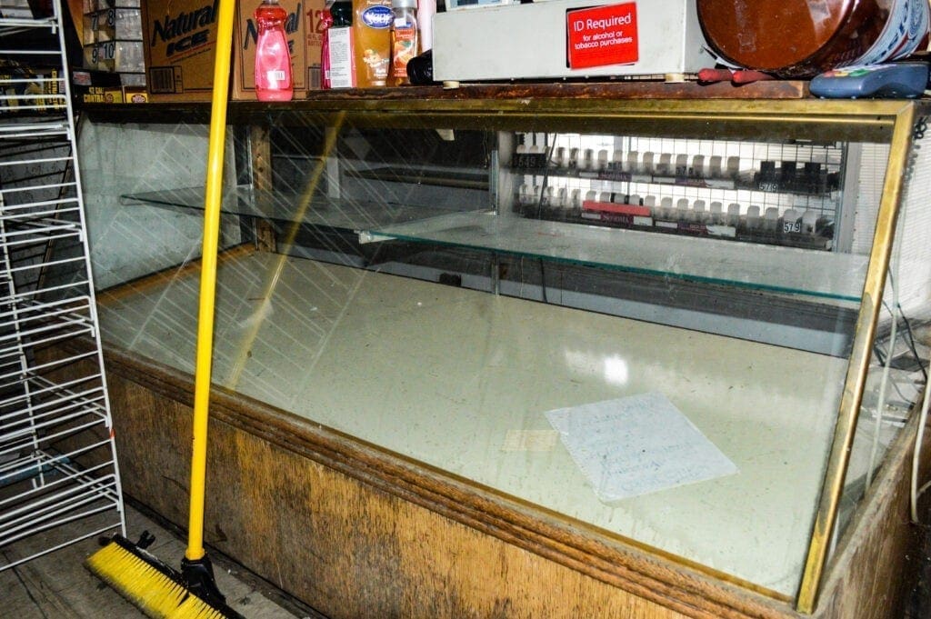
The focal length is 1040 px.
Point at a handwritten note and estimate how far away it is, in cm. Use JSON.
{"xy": [636, 445], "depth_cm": 173.5}
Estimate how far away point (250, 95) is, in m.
2.119
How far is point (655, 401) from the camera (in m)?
1.875
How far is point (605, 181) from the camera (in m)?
1.964
